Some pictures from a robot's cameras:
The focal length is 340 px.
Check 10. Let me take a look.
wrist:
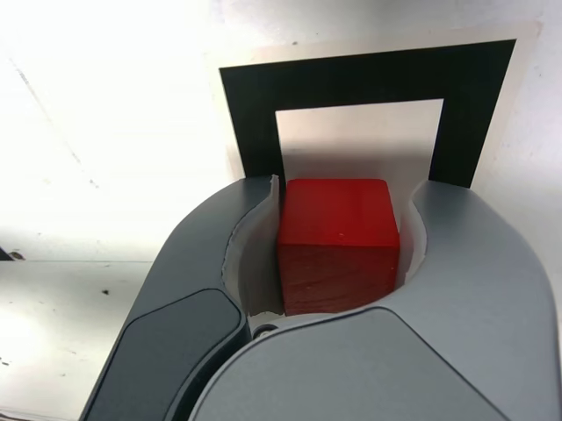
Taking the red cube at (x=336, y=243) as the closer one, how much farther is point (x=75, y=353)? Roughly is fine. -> My estimate is 21cm.
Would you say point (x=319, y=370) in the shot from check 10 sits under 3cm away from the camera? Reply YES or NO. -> NO
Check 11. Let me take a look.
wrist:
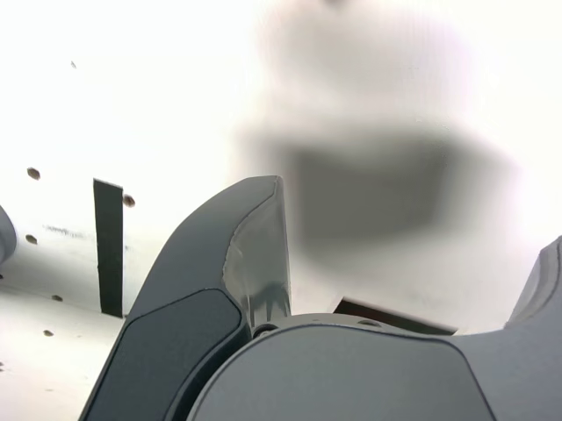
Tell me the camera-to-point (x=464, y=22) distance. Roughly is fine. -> 15cm or so.
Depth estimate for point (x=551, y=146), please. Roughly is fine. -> Its depth is about 18cm.
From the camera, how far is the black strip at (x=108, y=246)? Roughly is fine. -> The camera is 26cm from the black strip at (x=108, y=246).
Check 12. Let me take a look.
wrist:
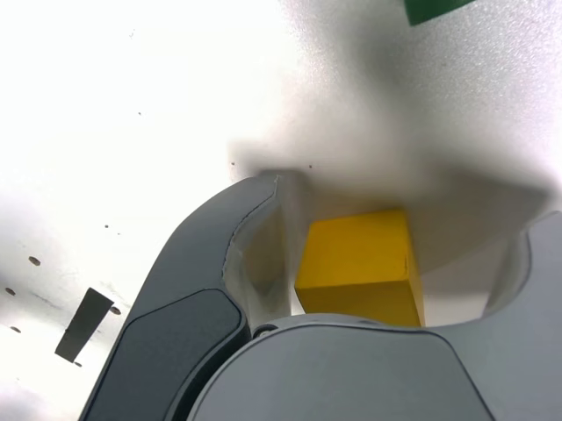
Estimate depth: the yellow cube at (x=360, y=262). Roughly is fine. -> The camera is 12cm from the yellow cube at (x=360, y=262).
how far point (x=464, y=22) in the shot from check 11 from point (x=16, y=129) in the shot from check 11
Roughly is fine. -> About 25cm, straight-line.
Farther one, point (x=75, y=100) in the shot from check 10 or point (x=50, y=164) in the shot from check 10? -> I think point (x=50, y=164) in the shot from check 10.
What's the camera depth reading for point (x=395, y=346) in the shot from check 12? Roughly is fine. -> 6cm, roughly.
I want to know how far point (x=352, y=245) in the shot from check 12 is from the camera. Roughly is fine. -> It's roughly 13cm from the lens.
